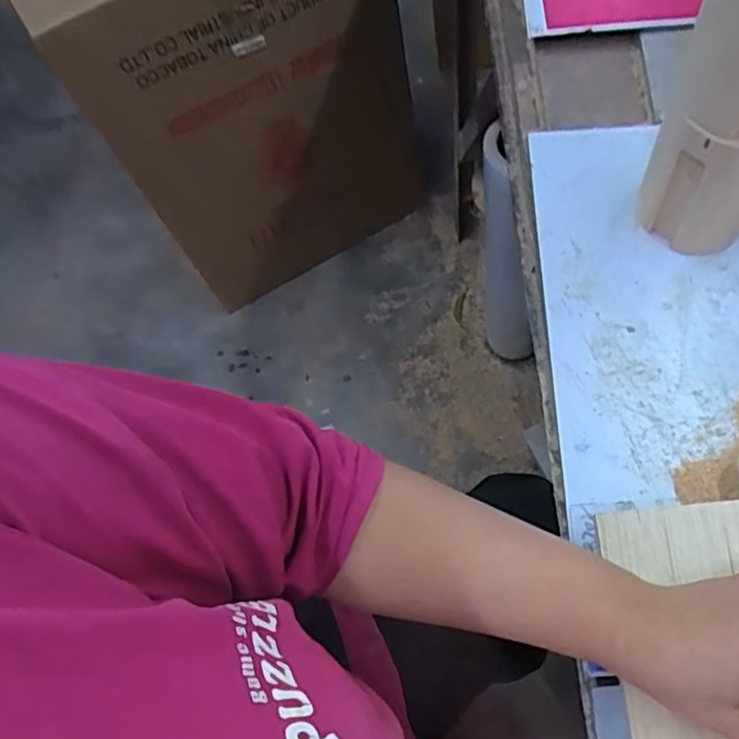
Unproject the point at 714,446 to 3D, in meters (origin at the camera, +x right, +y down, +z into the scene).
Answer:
(0.224, 0.050, 0.384)

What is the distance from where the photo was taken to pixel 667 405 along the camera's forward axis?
1.319ft

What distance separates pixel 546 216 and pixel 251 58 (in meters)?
0.671

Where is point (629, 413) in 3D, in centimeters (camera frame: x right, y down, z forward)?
(17.3, 3.1, 40.3)

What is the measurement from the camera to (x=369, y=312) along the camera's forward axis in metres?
1.328

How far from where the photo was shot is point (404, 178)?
139.4 centimetres

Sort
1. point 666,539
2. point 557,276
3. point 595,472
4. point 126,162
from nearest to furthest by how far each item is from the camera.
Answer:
point 666,539 → point 595,472 → point 557,276 → point 126,162

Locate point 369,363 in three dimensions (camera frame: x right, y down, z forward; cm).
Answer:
(1.1, -0.1, 125.8)

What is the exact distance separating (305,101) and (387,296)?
1.227 feet

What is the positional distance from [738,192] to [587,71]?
0.715ft

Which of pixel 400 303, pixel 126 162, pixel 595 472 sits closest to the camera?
pixel 595 472

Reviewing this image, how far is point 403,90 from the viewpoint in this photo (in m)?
1.267

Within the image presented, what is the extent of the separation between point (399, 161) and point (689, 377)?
41.13 inches

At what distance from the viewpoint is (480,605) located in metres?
0.289

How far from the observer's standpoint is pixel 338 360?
1.266 m

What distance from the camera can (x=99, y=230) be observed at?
155.2cm

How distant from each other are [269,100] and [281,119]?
0.110 feet

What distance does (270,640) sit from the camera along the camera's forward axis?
0.702 ft

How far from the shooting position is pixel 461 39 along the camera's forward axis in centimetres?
107.1

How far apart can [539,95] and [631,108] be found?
7.8 cm

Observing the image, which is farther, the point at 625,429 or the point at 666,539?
the point at 625,429

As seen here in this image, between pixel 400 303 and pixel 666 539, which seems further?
pixel 400 303

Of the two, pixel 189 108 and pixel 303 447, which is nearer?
pixel 303 447
